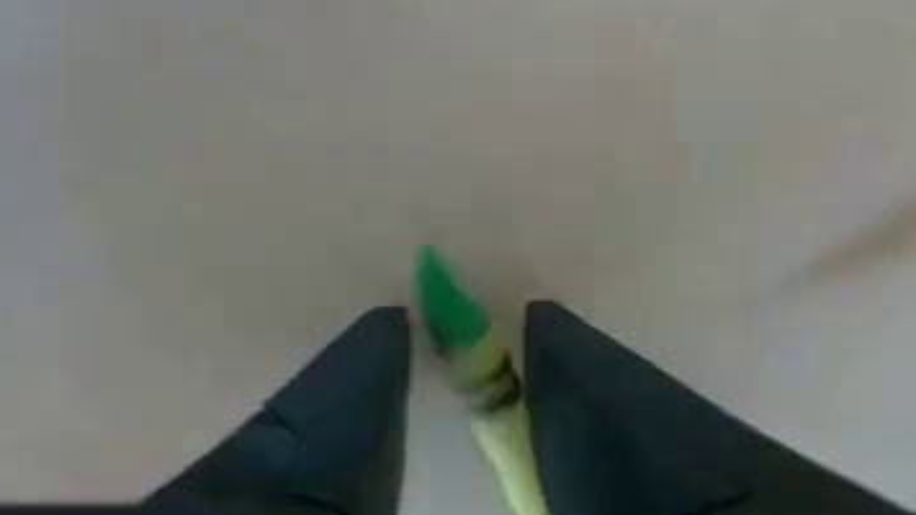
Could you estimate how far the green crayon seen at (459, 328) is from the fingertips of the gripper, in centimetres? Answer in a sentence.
The green crayon seen at (459, 328) is located 1.0 centimetres from the end effector's fingertips.
